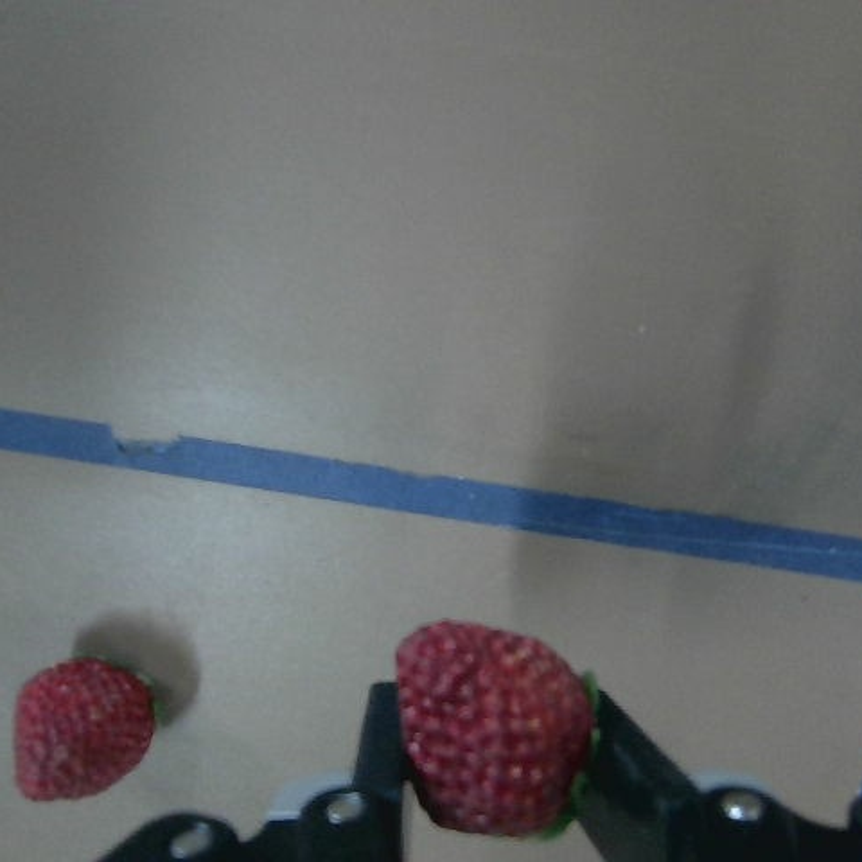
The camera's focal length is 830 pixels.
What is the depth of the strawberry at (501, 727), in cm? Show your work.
Actual size ≈ 3.1 cm
Edges: (403, 727), (593, 727)
Apparent size = 593 - 403 = 190 px
Distance from the camera = focal length × actual size / apparent size = 830 × 3.1 / 190 = 13.5 cm
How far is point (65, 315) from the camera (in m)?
0.18
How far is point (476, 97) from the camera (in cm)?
16.3
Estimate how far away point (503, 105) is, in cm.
16.3
